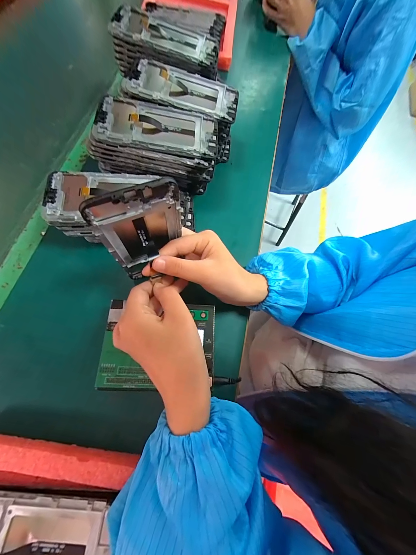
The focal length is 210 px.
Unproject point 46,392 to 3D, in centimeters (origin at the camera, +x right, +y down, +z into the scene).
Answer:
(-18.6, 13.3, 24.1)

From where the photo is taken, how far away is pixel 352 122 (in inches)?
21.39

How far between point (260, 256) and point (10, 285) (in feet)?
1.086

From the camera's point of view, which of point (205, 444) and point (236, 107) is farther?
point (236, 107)

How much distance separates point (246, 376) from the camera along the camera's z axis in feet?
1.330

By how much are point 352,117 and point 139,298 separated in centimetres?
68.8

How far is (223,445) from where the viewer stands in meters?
0.164

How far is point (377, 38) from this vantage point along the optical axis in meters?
0.414

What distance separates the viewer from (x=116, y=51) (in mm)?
324

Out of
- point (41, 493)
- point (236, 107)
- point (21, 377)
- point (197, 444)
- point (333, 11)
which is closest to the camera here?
point (197, 444)

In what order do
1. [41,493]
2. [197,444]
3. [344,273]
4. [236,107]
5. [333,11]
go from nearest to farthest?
[197,444], [41,493], [344,273], [236,107], [333,11]

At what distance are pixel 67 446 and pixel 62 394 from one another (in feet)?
0.171

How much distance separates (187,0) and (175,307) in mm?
796

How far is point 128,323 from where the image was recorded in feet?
0.582

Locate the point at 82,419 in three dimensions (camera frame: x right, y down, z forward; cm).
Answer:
(-14.0, 15.9, 23.4)

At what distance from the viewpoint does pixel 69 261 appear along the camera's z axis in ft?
0.953

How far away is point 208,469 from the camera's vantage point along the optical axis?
0.149m

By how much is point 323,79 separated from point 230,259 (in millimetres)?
603

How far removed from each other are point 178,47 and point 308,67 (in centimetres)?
35.9

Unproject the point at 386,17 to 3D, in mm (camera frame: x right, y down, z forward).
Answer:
(331, -482, 389)

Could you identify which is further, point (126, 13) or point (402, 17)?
point (402, 17)

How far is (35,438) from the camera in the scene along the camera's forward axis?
226mm

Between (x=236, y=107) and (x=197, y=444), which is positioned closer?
(x=197, y=444)
